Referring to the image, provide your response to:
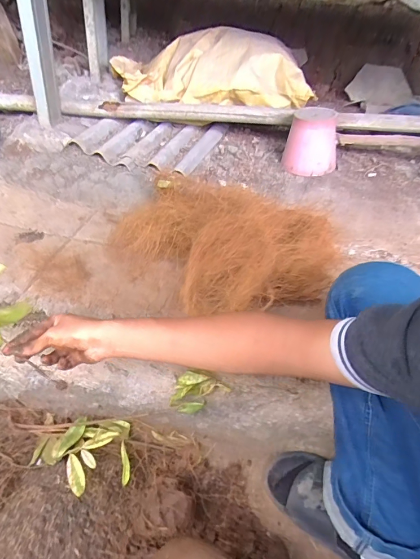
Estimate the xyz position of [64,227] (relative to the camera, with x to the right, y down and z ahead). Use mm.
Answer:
(-300, -106, 710)

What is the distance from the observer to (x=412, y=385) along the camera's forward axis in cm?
27.0

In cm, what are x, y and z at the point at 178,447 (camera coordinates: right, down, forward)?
(-5.6, 30.0, 61.4)

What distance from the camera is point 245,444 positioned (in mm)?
621

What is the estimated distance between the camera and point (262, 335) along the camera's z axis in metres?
0.382

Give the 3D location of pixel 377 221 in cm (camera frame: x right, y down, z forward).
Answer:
(39.5, -13.7, 81.4)

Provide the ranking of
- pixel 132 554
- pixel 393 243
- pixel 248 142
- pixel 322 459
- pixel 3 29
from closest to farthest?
pixel 132 554
pixel 322 459
pixel 393 243
pixel 248 142
pixel 3 29

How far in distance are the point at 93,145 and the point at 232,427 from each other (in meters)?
0.810

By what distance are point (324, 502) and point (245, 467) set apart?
14.6cm

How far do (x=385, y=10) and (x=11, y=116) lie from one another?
1391 mm

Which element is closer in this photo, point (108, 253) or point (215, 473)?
point (215, 473)

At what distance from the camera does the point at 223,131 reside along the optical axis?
3.515 ft

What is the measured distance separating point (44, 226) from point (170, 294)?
0.323 m

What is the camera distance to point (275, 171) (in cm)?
97.4

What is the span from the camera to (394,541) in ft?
1.406

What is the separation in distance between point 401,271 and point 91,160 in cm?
81.8

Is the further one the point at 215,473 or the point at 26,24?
the point at 26,24

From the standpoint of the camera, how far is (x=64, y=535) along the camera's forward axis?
1.543 ft

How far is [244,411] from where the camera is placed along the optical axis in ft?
1.925

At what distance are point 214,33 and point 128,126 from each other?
373 mm

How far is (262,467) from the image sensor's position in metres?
0.592

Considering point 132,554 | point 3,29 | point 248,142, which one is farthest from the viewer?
point 3,29

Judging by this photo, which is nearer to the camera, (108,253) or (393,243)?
(108,253)
